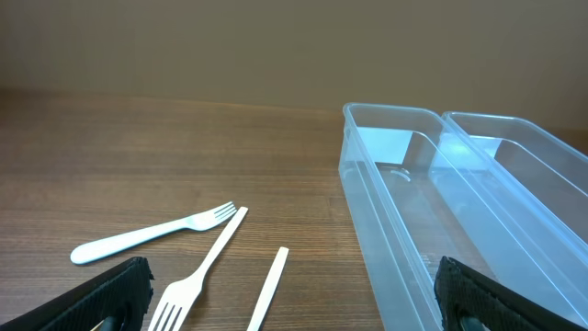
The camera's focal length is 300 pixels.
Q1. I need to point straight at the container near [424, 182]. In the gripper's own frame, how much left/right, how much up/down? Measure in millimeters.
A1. 190 mm to the right; 141 mm down

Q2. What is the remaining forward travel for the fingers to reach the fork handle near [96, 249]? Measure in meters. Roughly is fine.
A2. 0.15 m

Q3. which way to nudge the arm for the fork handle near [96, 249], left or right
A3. left

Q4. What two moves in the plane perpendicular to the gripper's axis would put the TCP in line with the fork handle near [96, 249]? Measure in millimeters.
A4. 188 mm to the left; 123 mm down

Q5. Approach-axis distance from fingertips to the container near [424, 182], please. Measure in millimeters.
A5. 311 mm

